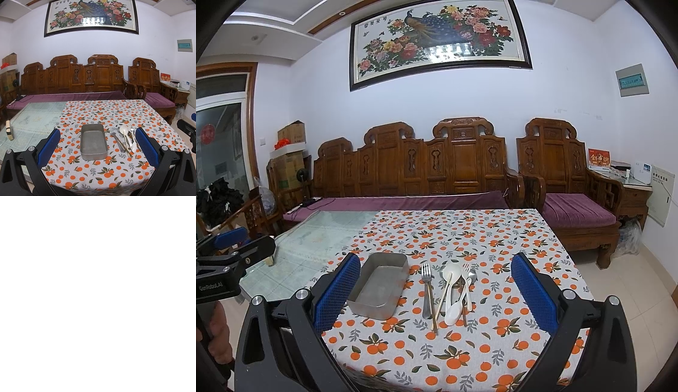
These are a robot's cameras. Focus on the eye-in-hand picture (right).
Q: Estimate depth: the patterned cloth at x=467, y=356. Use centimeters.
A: 26.1 cm
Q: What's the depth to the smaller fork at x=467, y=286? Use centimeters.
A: 43.5 cm
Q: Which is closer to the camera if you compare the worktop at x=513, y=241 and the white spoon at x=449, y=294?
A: The white spoon
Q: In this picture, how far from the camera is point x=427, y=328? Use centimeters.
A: 33.7 cm
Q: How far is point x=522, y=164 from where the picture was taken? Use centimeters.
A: 142.4 cm
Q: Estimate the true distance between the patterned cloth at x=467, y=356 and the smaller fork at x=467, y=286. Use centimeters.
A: 19.1 cm
